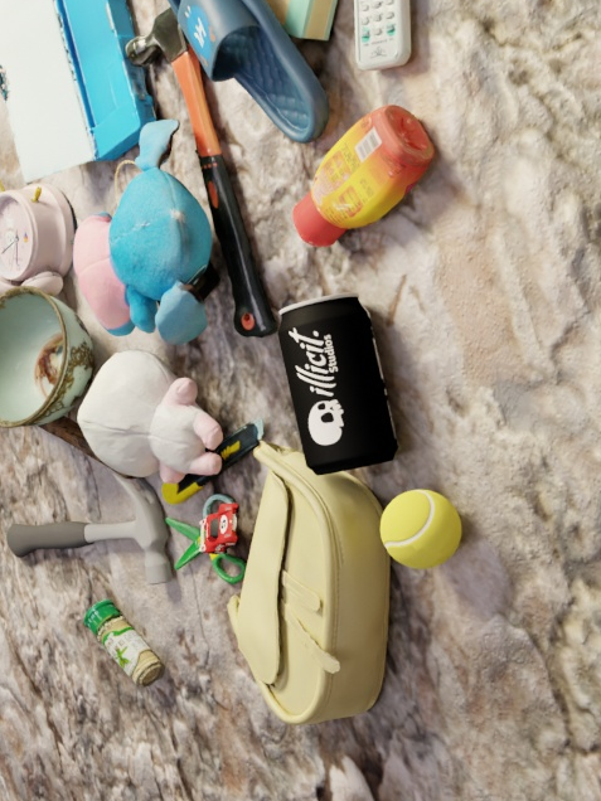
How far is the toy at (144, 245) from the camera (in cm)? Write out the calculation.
Opposite edges: (163, 119), (170, 344)
Actual size: about 22.0 cm
Size in the image = sqrt((170 - 163)^2 + (344 - 119)^2) = 225 px
Focal length: about 1160 px
Distance from the camera = focal length * actual size / size in the image = 1160 * 22.0 / 225 = 113.4 cm
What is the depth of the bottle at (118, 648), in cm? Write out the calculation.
Opposite edges: (92, 605), (155, 680)
Actual size: about 11.1 cm
Size in the image = sqrt((155 - 92)^2 + (680 - 605)^2) = 98 px
Distance from the camera = focal length * actual size / size in the image = 1160 * 11.1 / 98 = 131.4 cm
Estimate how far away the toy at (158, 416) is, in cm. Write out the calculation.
Opposite edges: (78, 423), (219, 424)
Actual size: about 14.4 cm
Size in the image = sqrt((219 - 78)^2 + (424 - 423)^2) = 141 px
Distance from the camera = focal length * actual size / size in the image = 1160 * 14.4 / 141 = 118.5 cm
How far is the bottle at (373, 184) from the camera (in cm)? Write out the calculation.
Opposite edges: (418, 119), (300, 237)
Actual size: about 14.0 cm
Size in the image = sqrt((418 - 300)^2 + (237 - 119)^2) = 167 px
Distance from the camera = focal length * actual size / size in the image = 1160 * 14.0 / 167 = 97.2 cm
